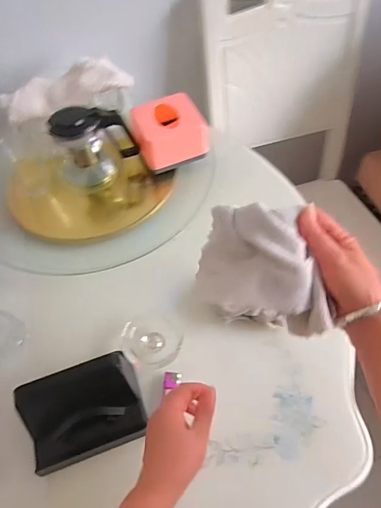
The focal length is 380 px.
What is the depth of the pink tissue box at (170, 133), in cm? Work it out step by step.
Opposite edges: (138, 144), (204, 118)
Real span: about 13.3 cm
Span in the image = sqrt((204 - 138)^2 + (144 - 118)^2) = 71 px
Depth = focal length * real span / span in the image = 380 * 13.3 / 71 = 71.2 cm
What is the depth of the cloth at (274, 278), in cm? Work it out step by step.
Opposite edges: (196, 282), (322, 282)
Real span: about 11.1 cm
Span in the image = 322 - 196 = 126 px
Depth = focal length * real span / span in the image = 380 * 11.1 / 126 = 33.5 cm
